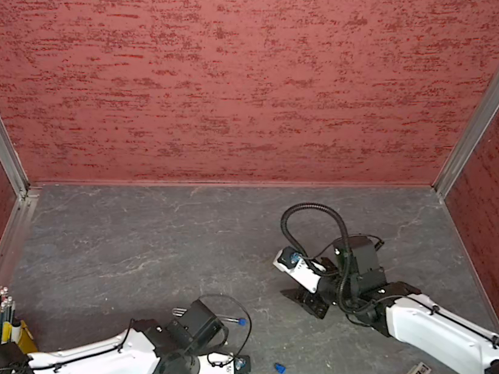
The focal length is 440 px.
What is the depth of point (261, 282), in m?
1.04
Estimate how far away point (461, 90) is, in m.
1.04
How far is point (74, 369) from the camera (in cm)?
50.4
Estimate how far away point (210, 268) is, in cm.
106.0
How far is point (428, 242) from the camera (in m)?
1.11
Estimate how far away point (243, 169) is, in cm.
122.6
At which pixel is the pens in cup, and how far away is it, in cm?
(3, 305), 80.2 cm
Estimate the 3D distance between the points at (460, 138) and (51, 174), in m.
1.11
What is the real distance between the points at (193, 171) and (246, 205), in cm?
17.6
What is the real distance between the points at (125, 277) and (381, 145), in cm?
74.1
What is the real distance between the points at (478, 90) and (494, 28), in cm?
15.5
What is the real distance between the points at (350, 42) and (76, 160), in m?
0.74
